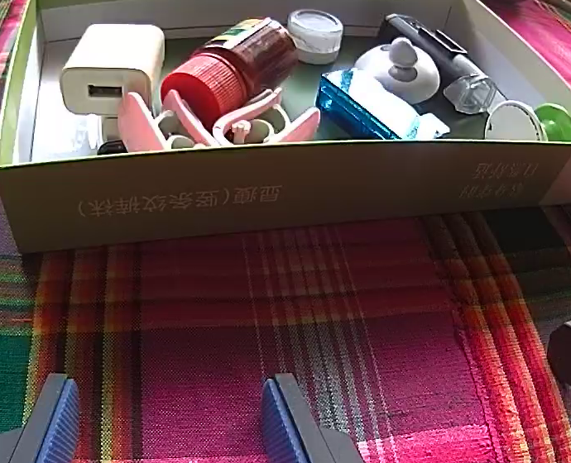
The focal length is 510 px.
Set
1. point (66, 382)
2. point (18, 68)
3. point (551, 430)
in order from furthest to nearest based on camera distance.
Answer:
point (18, 68), point (551, 430), point (66, 382)

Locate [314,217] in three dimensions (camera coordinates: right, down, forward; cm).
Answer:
(0.9, -0.5, 16.3)

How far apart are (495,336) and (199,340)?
94mm

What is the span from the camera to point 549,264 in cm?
18.0

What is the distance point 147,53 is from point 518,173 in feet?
0.47

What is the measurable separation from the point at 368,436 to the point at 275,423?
0.03 meters

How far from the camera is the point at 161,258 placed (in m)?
0.15

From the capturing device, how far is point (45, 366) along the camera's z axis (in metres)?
0.12

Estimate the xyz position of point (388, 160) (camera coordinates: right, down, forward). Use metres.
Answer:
(0.032, -0.021, 0.153)

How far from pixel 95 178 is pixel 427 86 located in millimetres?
150

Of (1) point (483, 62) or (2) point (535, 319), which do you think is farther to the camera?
(1) point (483, 62)

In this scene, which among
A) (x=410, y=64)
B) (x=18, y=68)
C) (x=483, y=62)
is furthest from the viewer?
(x=483, y=62)

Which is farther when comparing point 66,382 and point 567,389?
point 567,389

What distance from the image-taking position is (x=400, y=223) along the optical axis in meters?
0.18

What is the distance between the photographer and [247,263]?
155mm

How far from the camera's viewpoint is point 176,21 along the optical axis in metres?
0.24

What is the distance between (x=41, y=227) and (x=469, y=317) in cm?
13.4

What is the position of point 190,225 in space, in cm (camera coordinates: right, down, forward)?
(-2.8, -0.2, 15.0)

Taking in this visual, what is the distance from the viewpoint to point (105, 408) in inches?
4.57

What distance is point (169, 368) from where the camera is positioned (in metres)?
0.13

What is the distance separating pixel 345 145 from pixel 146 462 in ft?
0.32

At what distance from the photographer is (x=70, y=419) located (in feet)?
0.33
